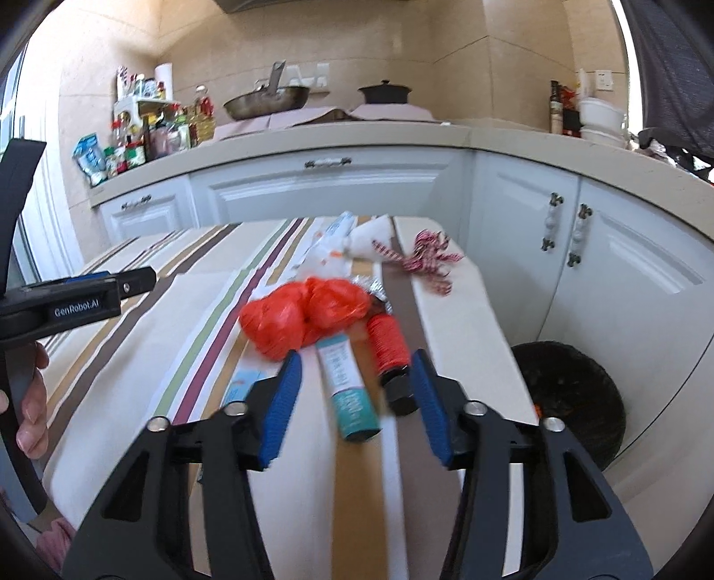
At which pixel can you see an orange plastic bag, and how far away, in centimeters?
(304,316), 18.6 centimeters

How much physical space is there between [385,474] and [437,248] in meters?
0.240

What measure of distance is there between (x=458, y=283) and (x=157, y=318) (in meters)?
0.316

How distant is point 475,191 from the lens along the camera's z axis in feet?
2.401

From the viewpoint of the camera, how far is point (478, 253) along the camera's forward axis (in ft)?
2.569

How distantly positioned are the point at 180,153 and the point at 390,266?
67.2 centimetres

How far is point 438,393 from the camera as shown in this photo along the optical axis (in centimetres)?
8.7

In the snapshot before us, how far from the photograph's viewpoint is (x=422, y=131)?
2.076 feet

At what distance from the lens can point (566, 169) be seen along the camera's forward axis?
0.357 meters

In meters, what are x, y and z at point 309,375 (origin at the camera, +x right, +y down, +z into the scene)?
(-0.032, 0.058, 0.175)

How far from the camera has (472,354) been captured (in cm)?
18.3

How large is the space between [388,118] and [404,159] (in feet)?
0.404

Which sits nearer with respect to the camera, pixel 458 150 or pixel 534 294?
pixel 534 294

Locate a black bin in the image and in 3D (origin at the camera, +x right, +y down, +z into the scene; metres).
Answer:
(567,392), at (0.398, 0.198, 0.381)

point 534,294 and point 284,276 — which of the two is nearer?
point 284,276

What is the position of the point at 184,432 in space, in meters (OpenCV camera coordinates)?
(-0.055, 0.046, 0.066)

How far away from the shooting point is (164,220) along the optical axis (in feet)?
2.147

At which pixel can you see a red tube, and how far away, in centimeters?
(388, 348), 16.5 centimeters

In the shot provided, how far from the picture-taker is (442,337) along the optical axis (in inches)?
7.89

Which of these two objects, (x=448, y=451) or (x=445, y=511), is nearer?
(x=448, y=451)
